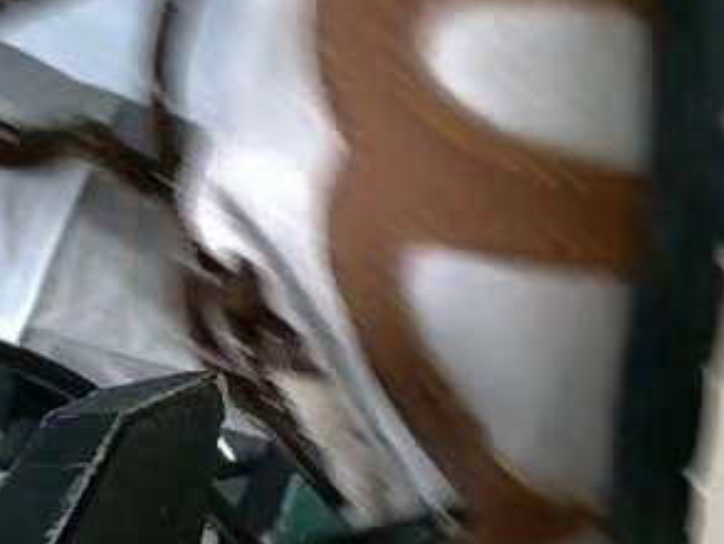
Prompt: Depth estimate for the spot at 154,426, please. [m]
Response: Maybe 0.084 m.

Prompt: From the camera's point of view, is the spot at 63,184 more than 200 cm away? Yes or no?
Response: No.

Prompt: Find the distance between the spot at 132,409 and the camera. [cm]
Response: Around 8.2 cm.

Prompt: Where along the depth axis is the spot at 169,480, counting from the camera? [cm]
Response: Depth: 8.7 cm.

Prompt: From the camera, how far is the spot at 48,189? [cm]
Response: Its depth is about 98.2 cm.

